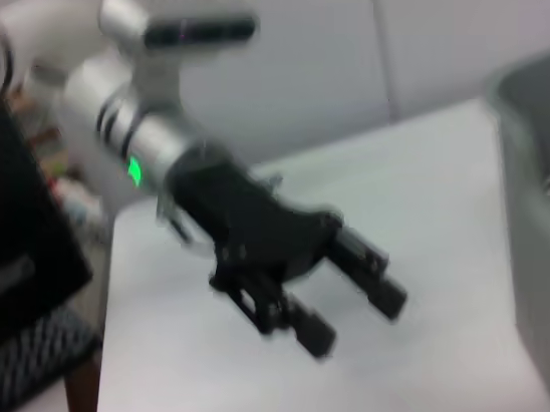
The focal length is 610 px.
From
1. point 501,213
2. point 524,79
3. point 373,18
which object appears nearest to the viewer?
point 524,79

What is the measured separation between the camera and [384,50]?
701 millimetres

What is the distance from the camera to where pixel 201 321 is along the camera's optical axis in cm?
53.6

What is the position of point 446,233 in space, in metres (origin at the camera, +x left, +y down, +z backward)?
(-0.152, 0.024, -0.545)

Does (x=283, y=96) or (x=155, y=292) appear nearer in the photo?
(x=155, y=292)

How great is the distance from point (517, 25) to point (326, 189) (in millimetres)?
293

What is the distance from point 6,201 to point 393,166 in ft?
1.376

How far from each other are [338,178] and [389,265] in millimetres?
161

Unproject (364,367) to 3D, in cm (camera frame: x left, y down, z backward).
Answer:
(-6.6, 11.9, -44.8)

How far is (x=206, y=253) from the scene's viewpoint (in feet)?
2.024

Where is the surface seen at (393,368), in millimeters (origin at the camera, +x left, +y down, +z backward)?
(-86, 117, -440)

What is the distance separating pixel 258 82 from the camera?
702 mm

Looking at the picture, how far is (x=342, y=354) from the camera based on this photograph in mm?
464

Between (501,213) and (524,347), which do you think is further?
(501,213)

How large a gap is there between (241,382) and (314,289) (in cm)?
10.7

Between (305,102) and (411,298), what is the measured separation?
314 mm

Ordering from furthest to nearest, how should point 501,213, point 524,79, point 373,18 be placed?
point 373,18 → point 501,213 → point 524,79

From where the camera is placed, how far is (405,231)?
0.561 meters

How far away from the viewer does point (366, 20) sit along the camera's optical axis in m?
0.679

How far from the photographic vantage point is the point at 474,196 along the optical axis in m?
0.578

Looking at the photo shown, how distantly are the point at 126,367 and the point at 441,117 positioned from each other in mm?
453

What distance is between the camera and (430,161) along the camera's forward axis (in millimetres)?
646

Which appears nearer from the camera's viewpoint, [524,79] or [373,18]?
[524,79]
